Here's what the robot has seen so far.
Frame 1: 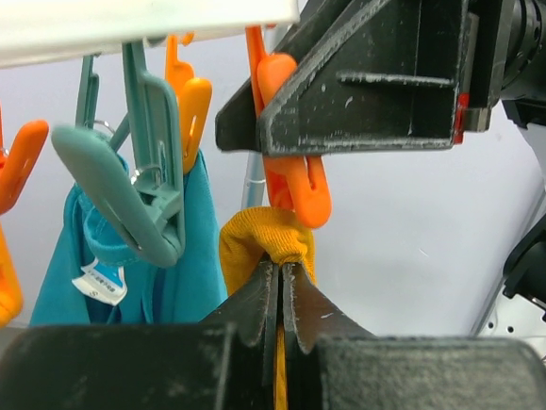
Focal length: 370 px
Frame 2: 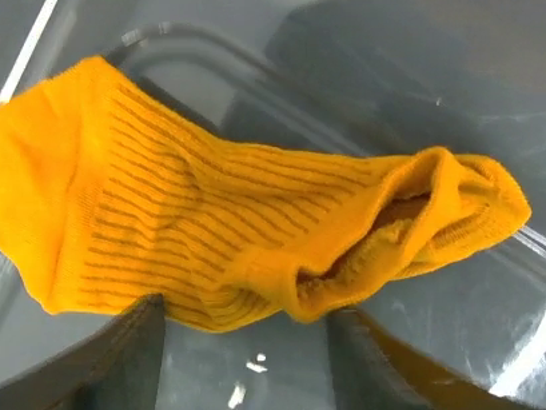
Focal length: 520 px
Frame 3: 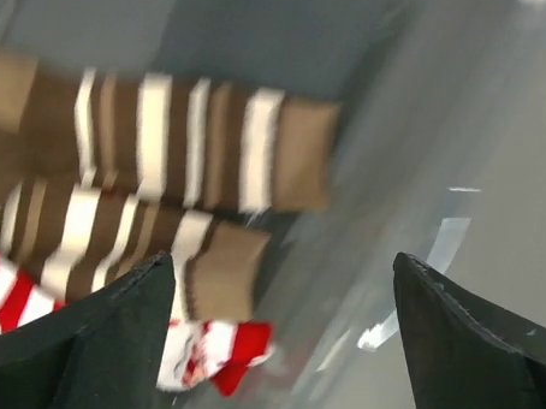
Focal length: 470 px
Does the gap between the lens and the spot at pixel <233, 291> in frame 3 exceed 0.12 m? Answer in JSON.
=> {"value": true}
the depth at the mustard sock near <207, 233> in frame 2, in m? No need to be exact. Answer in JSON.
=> {"value_m": 0.14}
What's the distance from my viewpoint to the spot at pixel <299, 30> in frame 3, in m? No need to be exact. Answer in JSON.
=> {"value_m": 0.28}
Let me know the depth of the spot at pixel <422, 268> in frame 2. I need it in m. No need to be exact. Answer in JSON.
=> {"value_m": 0.13}
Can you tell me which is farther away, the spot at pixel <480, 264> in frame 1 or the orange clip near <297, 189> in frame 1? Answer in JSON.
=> {"value": "spot at pixel <480, 264> in frame 1"}
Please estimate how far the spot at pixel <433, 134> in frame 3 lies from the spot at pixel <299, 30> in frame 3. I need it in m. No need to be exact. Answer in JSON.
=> {"value_m": 0.11}
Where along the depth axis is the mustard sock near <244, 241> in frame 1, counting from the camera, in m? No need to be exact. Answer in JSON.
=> {"value_m": 0.14}
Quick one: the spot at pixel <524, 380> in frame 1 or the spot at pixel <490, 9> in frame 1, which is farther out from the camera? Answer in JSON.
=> {"value": "spot at pixel <490, 9> in frame 1"}
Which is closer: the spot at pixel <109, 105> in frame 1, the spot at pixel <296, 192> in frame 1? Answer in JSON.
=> {"value": "spot at pixel <296, 192> in frame 1"}
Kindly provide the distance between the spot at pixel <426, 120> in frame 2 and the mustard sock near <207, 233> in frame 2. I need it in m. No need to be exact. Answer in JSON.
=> {"value_m": 0.06}
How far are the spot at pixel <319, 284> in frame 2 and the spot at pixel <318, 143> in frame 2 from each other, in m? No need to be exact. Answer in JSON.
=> {"value_m": 0.04}
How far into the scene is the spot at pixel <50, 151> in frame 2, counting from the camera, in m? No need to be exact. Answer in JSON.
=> {"value_m": 0.14}
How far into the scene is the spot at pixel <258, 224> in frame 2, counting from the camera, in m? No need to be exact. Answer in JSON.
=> {"value_m": 0.14}
